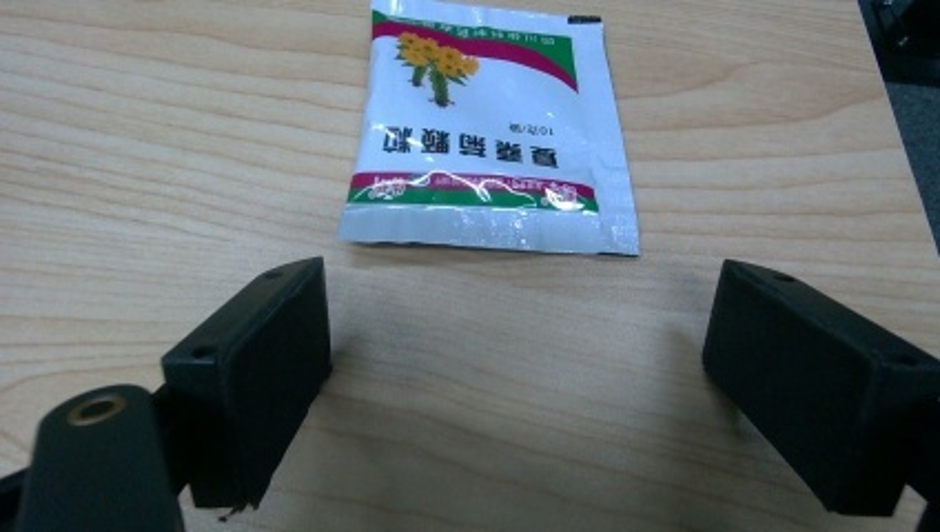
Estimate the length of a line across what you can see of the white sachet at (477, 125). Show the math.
Real size ~ 6.9 cm
Opposite edges: (365, 120), (622, 133)
Size in the image = sqrt((622 - 365)**2 + (133 - 120)**2) = 257 px
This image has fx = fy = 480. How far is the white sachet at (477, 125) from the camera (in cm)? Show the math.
Distance from the camera = focal length * real size / size in the image = 480 * 6.9 / 257 = 12.9 cm
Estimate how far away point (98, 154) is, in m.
0.130
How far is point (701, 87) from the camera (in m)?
0.140
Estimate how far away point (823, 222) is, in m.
0.118
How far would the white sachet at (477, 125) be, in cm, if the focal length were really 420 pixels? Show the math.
Distance from the camera = focal length * real size / size in the image = 420 * 6.9 / 257 = 11.3 cm
